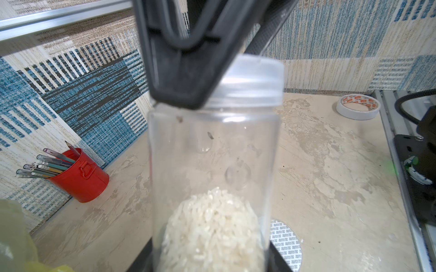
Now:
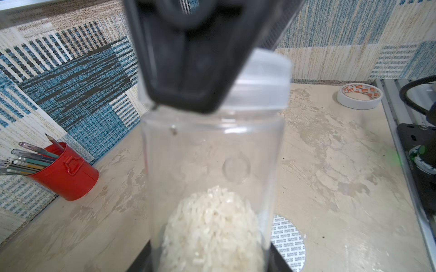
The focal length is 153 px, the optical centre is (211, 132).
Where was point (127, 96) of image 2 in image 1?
[136, 104]
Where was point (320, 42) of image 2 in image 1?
[320, 55]
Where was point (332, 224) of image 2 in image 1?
[328, 230]
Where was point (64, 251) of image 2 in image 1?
[78, 249]
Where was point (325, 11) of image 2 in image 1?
[323, 26]
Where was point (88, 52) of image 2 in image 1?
[103, 64]
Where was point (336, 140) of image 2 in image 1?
[334, 149]
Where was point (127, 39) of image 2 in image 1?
[138, 51]
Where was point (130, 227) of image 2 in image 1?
[139, 228]
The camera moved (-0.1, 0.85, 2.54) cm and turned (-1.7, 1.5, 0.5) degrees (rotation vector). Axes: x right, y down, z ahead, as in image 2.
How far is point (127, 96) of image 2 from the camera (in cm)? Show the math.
In image 1: (136, 104)
Lens distortion: small
With the camera's turn undone = (136, 104) rotated by (1.7, -1.5, -0.5) degrees = (130, 100)
Parallax in y = 100 - 96 = 4 px, too small to triangulate
Depth: about 56.9 cm
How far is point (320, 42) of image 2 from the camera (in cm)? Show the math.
In image 1: (320, 55)
Lens distortion: small, but non-square pixels can throw off triangulation
Depth: about 49.1 cm
